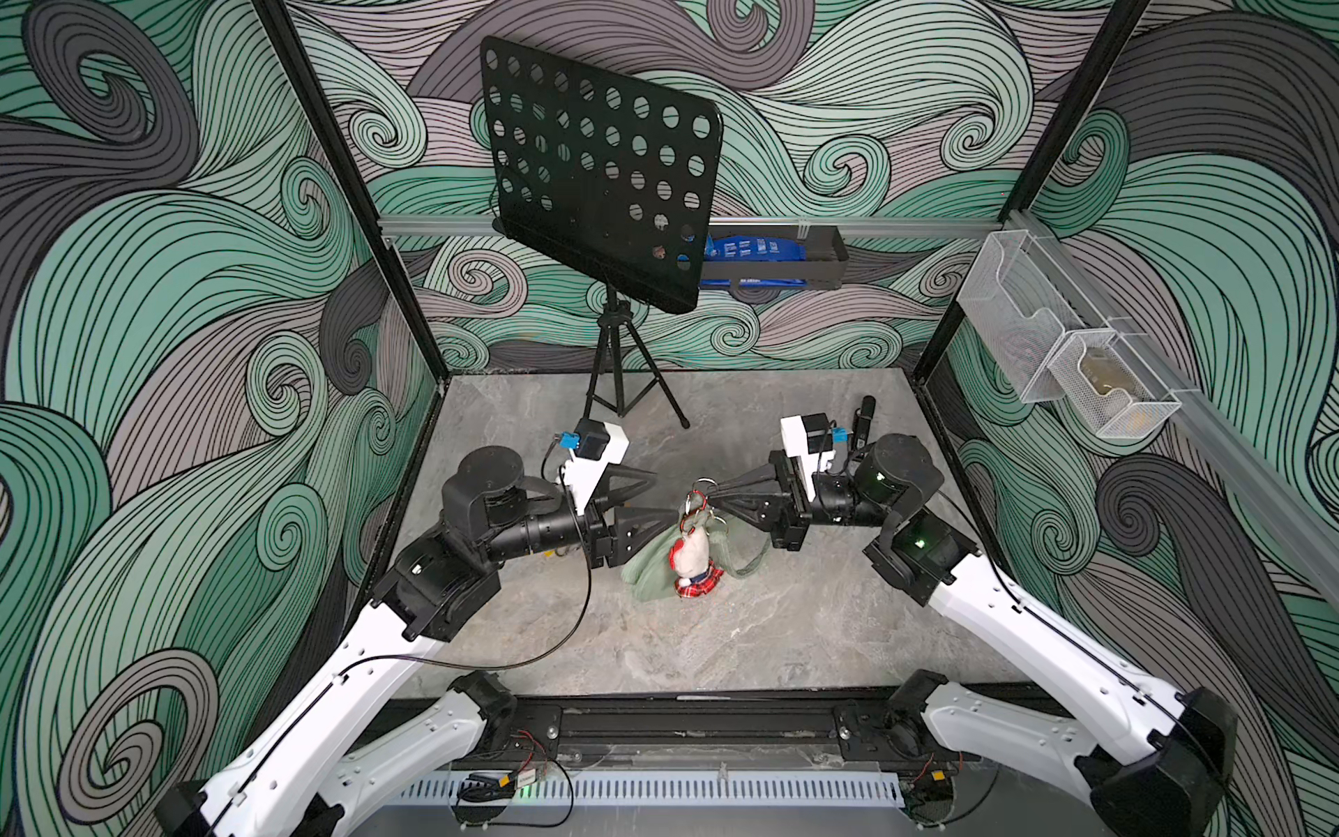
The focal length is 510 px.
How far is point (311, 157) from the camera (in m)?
0.822
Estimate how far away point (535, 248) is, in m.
0.822
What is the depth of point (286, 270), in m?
0.766
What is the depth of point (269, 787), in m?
0.377
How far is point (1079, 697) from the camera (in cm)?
42.4
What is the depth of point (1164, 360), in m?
0.665
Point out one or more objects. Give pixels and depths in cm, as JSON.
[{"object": "black perforated music stand", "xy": [616, 177], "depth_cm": 68.1}, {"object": "black base rail", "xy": [791, 728], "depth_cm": 75.9}, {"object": "black stapler", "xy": [864, 415], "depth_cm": 110.4}, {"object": "blue snack package", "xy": [732, 247], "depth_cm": 93.7}]
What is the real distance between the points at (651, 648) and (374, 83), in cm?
100.7
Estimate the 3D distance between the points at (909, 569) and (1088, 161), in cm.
75.1
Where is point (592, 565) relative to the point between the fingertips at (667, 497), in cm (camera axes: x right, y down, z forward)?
-7.6, 5.9, -5.6
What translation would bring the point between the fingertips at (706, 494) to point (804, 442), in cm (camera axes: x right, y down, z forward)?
8.9, -6.3, -7.4
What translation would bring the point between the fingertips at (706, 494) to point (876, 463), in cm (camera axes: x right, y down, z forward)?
15.8, -4.3, -7.6
